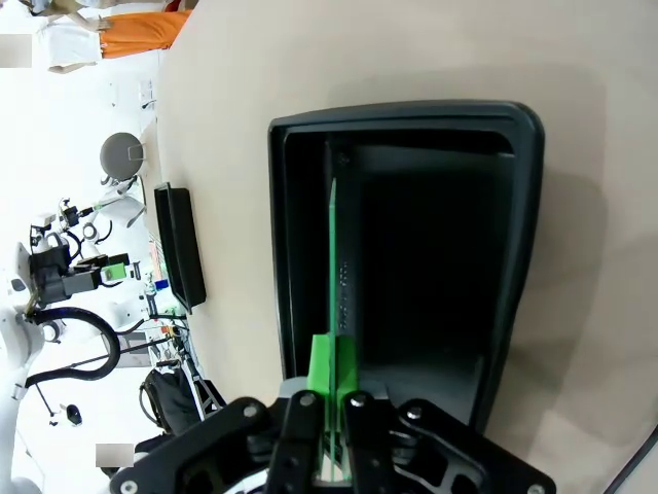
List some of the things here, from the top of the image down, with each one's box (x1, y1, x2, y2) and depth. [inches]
- black plastic tray: [269, 101, 544, 431]; 5.6 in
- gray round stool: [100, 133, 144, 181]; 63.8 in
- black plastic tray: [154, 183, 207, 313]; 18.1 in
- black backpack: [140, 367, 200, 435]; 64.2 in

